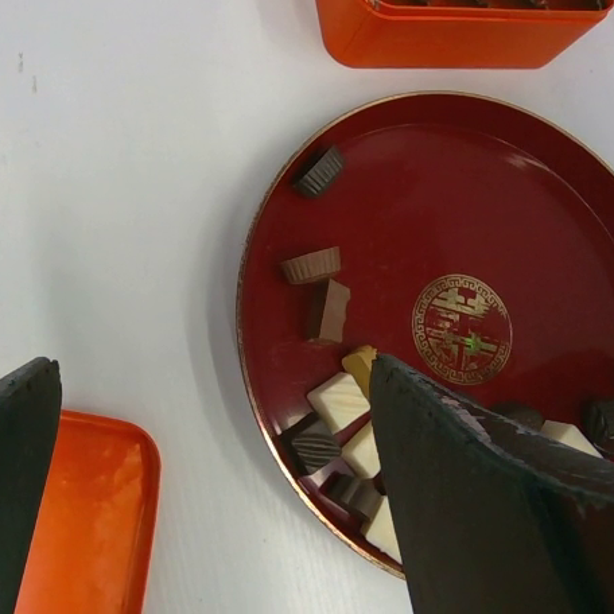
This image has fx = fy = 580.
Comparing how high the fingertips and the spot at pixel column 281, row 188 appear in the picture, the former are lower.
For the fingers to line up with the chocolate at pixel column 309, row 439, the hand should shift 51 millimeters to the right.
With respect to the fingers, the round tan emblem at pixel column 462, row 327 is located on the right.
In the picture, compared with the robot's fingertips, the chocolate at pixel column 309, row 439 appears lower.
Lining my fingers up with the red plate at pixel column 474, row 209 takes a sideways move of 172 millimeters to the right.
